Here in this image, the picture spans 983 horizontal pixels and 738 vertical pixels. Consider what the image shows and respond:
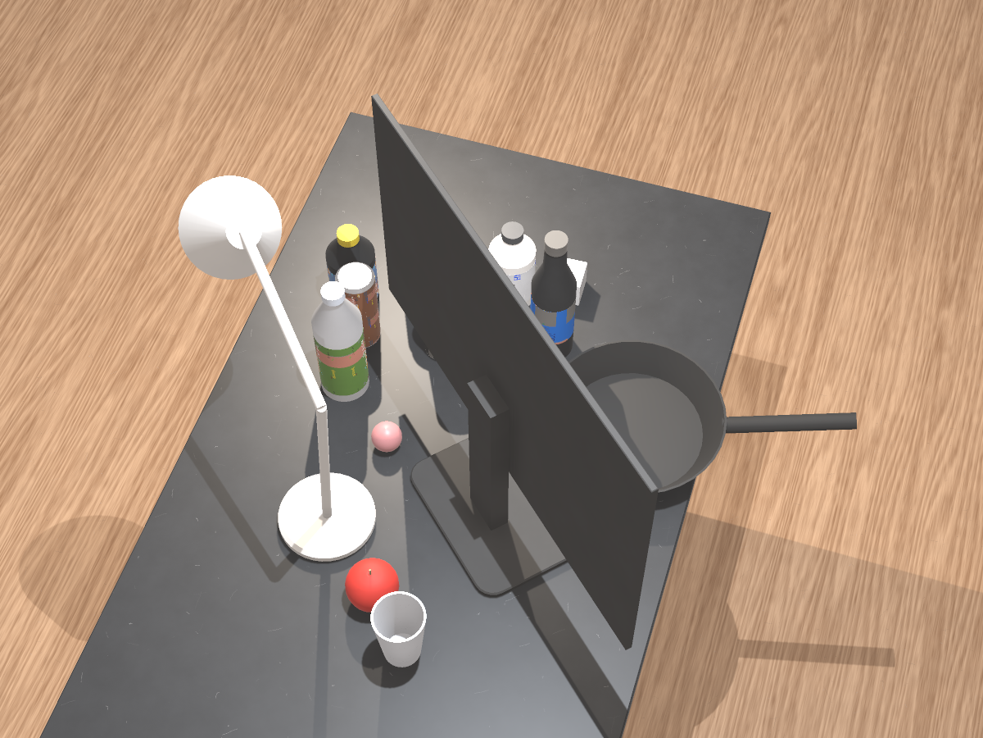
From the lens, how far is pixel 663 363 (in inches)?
85.44

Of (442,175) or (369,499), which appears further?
(442,175)

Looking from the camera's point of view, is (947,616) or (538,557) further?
(947,616)

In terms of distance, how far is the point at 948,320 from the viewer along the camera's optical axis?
3.209m

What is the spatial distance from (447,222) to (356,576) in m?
0.479

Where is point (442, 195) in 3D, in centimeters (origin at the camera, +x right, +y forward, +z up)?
(-5.3, 172.2, 18.7)

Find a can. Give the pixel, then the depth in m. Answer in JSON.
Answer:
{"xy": [362, 297], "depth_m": 2.115}

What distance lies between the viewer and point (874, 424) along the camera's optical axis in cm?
307.2

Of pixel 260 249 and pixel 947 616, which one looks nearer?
pixel 260 249

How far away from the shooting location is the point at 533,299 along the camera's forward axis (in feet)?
6.927

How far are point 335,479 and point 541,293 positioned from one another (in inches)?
14.25

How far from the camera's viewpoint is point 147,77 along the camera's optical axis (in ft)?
11.772

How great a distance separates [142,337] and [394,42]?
3.117 feet

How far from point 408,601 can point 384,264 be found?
579mm

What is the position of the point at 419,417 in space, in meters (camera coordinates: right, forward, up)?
(-0.098, 2.152, -0.066)

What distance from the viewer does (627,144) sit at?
11.394ft

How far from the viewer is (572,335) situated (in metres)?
2.183

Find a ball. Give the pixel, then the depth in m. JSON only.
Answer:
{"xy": [387, 436], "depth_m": 2.091}

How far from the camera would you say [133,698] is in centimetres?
192.9
